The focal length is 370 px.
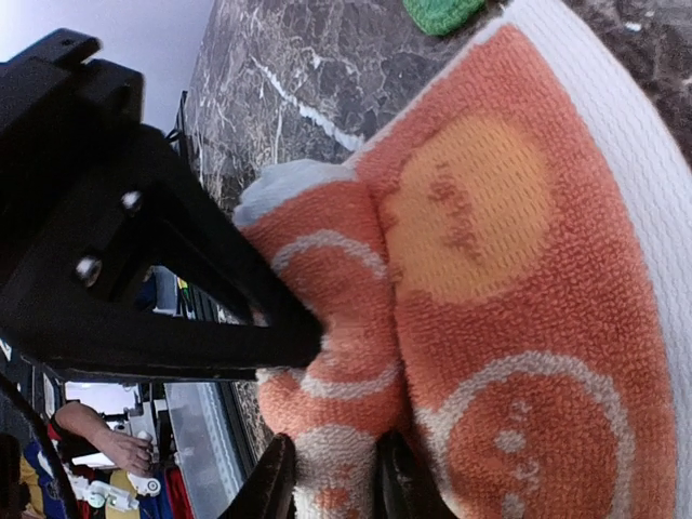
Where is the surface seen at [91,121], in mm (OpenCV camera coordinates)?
(-59, -33, 71)

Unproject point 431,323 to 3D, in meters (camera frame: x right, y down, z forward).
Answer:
(0.022, 0.015, 0.082)

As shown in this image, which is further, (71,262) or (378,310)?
(378,310)

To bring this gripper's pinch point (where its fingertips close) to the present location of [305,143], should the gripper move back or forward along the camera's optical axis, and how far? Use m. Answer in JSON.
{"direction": "forward", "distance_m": 0.074}

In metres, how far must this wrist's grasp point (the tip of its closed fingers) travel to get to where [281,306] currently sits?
0.04

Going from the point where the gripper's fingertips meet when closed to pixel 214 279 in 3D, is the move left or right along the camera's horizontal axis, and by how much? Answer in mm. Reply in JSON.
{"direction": "left", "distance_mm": 38}

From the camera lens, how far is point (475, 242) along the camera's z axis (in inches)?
2.98

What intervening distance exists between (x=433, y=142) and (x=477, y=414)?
65 mm

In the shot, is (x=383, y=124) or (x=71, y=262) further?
(x=383, y=124)

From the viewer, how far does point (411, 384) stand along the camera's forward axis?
86 millimetres

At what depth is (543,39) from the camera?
0.209 feet

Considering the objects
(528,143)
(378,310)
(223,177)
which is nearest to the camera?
(528,143)

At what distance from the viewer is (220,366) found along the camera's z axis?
0.275ft

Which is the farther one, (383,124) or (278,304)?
(383,124)

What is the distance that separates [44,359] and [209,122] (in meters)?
0.33

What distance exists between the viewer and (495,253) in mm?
71

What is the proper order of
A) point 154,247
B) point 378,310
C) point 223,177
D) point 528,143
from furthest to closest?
1. point 223,177
2. point 154,247
3. point 378,310
4. point 528,143

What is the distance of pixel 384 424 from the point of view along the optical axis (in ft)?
0.27

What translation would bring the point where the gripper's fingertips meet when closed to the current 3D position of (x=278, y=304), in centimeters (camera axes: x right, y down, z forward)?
(-1.5, -4.0, 0.1)

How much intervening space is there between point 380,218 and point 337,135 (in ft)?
0.20

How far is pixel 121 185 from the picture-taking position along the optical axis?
0.266 feet

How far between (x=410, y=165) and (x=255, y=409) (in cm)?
19.7

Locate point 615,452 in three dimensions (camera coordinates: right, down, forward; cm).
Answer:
(5.1, 3.5, 4.7)

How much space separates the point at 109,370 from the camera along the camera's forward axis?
0.08 meters

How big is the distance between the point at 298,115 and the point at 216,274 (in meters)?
0.10

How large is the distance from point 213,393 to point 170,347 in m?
0.27

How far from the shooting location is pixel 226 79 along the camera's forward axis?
0.965ft
